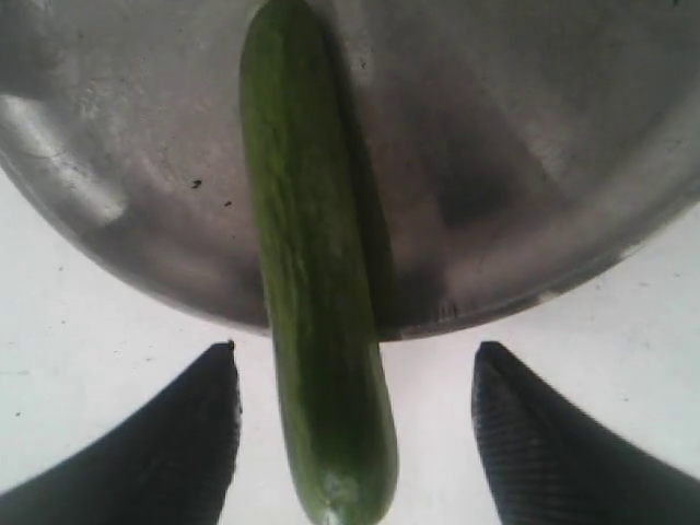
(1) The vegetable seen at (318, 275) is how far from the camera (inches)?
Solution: Its depth is about 6.0 in.
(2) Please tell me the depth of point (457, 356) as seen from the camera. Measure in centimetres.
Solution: It's roughly 17.6 cm from the lens.
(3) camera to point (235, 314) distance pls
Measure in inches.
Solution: Roughly 7.2 in.
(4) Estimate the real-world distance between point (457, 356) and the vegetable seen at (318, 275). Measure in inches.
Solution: Close to 2.3 in.
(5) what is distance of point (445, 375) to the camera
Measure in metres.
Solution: Somewhere near 0.178 m.
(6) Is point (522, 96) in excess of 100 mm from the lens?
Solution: Yes
